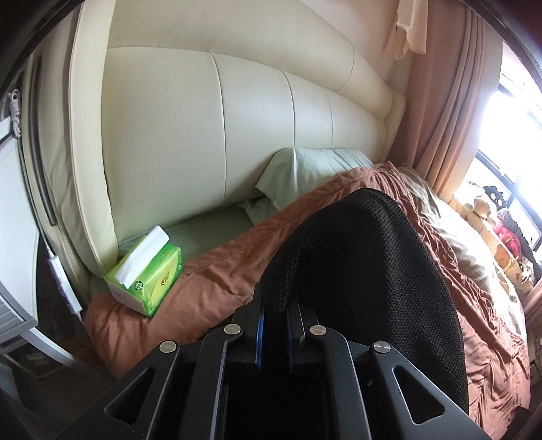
The point at x=169, y=209 is how far from the camera, in meters? No need to be exact.

0.37m.

Range to the point at x=312, y=256, in meters? No need to be exact.

0.13m.

Determine whether the point at x=124, y=326 is positioned at a distance of less than 0.6m from the camera. Yes or no?

Yes.

what is distance between the point at x=180, y=96 and the point at x=170, y=82
Use meters. No need to be exact.

0.03m.

Tell me the distance from the viewpoint to the point at x=367, y=126. Use meters. No need to be exact.

0.88m.

